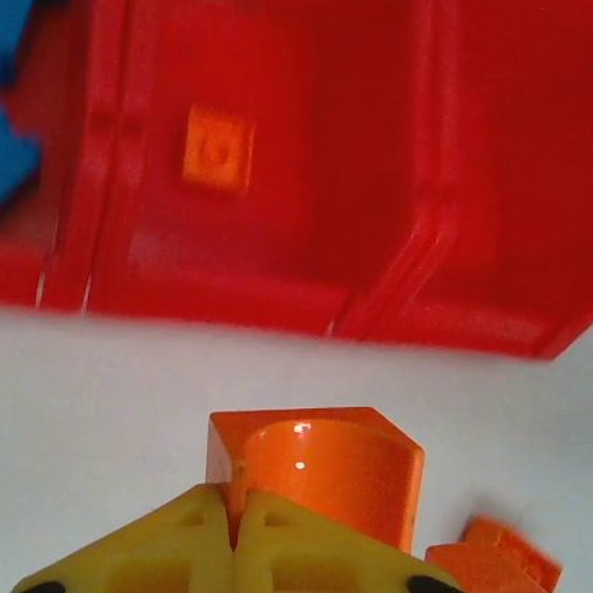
[request] To bring the small square orange brick located at (218, 136) to the curved orange lego located at (343, 463), should the robot move it toward the left or the right side of the image?
[reply] right
[request] depth check: moving the curved orange lego located at (343, 463) to the small square orange brick located at (218, 136), does it go closer to the camera or farther from it?
[reply] farther
[request] To put the small square orange brick located at (218, 136) at the curved orange lego located at (343, 463), which way in the frame must it move? Answer with up or down.
[reply] down
[request] Is the small square orange brick located at (218, 136) too wide for gripper fingers that max out at 0.053 m? Return a boolean.
[reply] False
